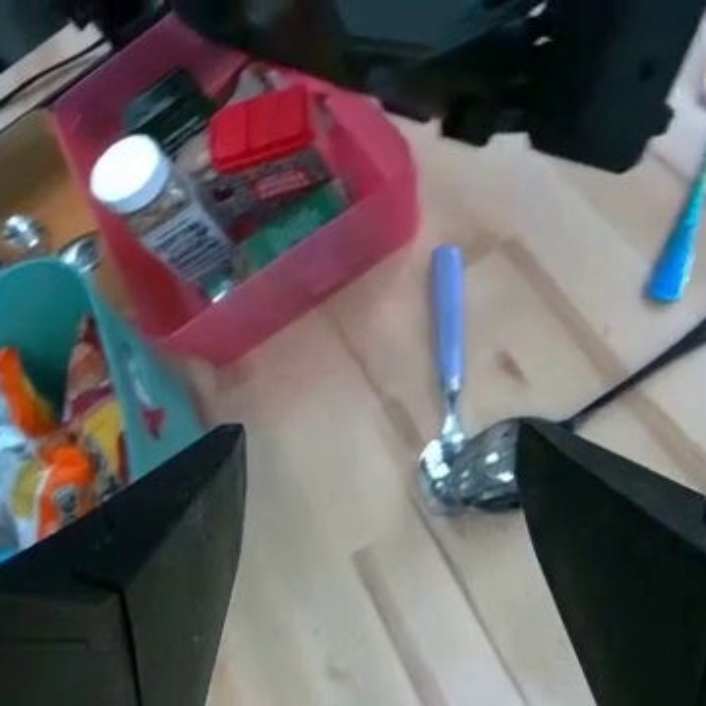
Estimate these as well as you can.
[request] With x increasing rightward in the image, would sorting the list [the blue-handled spoon seen at (446, 353), the black-handled spoon seen at (652, 363)] by ascending x leave it unchanged?
A. no
B. yes
[reply] B
[request] From the camera's view, does putting your hand on the right side of the black-handled spoon seen at (652, 363) and pushing move the black-handled spoon seen at (652, 363) toward the blue-handled spoon seen at (446, 353)?
A. yes
B. no
[reply] A
